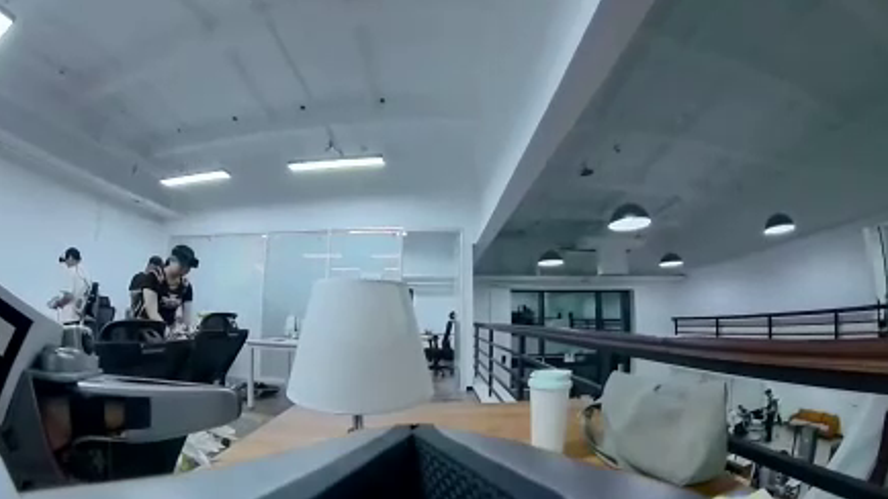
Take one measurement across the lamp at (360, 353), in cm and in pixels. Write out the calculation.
Physical size ≈ 16.4 cm
Opposite edges: (297, 353), (422, 353)
Apparent size = 422 - 297 = 125 px
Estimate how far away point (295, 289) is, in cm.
421.0
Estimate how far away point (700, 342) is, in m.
0.578
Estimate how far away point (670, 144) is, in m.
3.106
